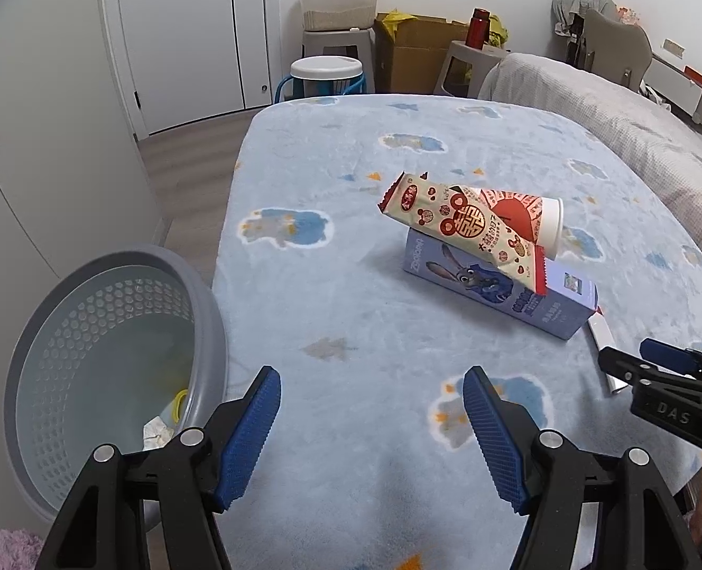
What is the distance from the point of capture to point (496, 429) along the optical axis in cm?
7.9

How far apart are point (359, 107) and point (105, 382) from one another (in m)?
0.549

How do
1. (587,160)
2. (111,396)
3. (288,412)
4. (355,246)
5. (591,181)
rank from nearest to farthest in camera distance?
(288,412)
(355,246)
(111,396)
(591,181)
(587,160)

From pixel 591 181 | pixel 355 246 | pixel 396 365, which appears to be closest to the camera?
pixel 396 365

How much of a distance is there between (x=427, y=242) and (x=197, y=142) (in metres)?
1.597

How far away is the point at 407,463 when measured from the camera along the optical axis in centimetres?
16.6

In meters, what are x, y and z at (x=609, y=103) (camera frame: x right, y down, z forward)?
(0.628, -0.464, 0.517)

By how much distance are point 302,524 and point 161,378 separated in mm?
333

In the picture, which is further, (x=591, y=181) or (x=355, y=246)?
(x=591, y=181)

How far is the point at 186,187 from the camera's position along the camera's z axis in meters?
1.138

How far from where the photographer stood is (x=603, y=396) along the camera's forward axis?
0.594 feet

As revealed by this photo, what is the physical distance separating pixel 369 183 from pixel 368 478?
280mm

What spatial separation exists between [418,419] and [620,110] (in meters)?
0.856

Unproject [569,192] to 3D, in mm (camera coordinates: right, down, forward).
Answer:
(287, -128, 348)

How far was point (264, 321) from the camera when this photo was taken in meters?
0.228

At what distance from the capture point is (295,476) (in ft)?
0.531

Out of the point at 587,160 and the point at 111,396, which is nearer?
the point at 111,396

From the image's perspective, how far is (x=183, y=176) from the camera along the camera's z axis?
3.917ft

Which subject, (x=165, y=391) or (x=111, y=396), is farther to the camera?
(x=165, y=391)

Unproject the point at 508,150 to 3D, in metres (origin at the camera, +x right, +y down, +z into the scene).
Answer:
(0.227, -0.199, 0.406)

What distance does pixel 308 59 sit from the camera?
3.282 feet

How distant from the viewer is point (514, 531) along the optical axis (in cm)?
13.2

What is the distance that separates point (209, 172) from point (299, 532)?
1340 millimetres
